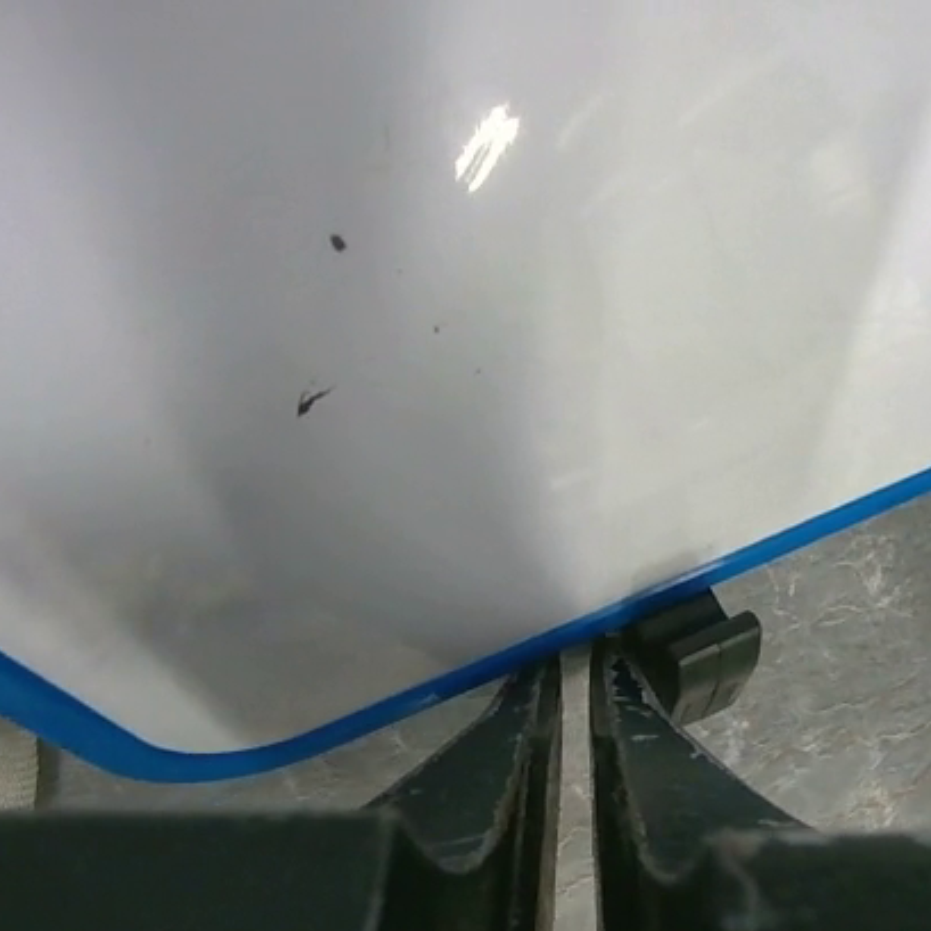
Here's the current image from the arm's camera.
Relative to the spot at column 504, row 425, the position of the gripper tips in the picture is lower.
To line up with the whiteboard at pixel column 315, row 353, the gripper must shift left.
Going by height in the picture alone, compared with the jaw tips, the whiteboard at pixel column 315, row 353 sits higher.
